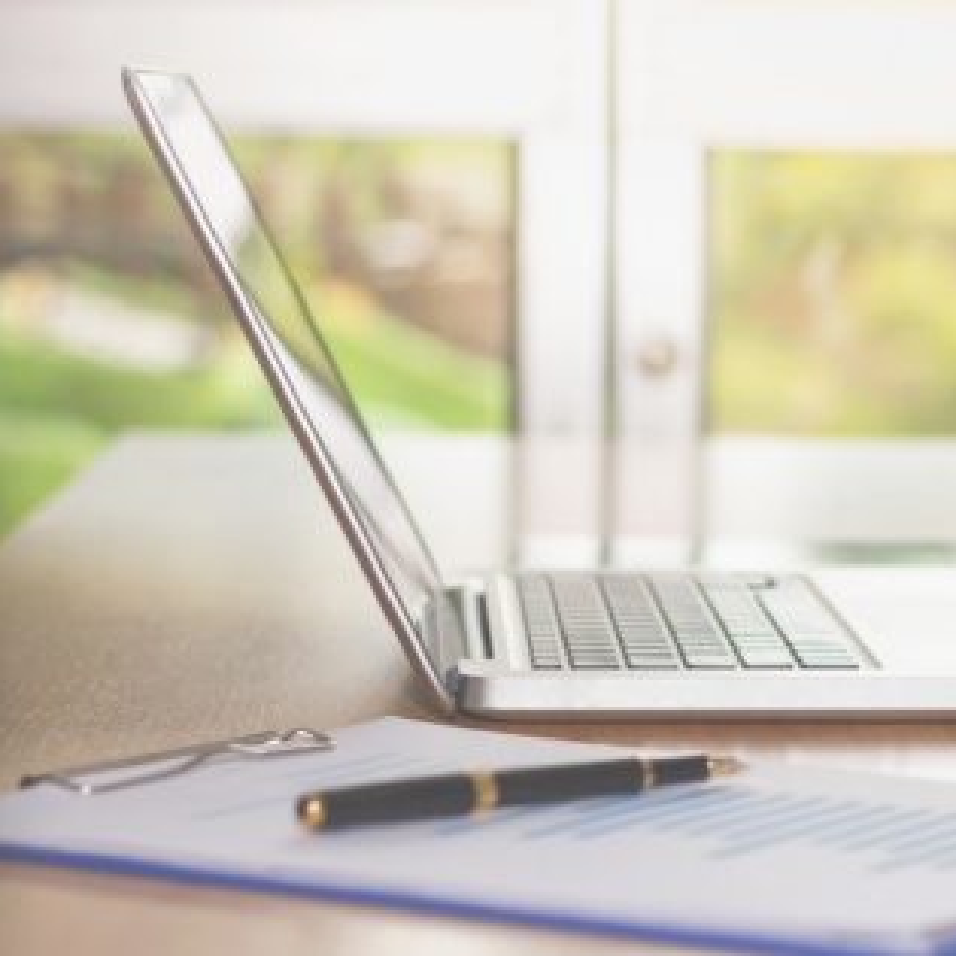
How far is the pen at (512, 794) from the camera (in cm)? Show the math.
Edges: (294, 814), (736, 761)
Real size across the line of sight ≈ 12.5 cm
Size in pixels = √((736 - 294)² + (814 - 761)²) = 445 px
Focal length ≈ 2660 px
Depth = focal length × real size / size in pixels = 2660 × 12.5 / 445 = 74.7 cm
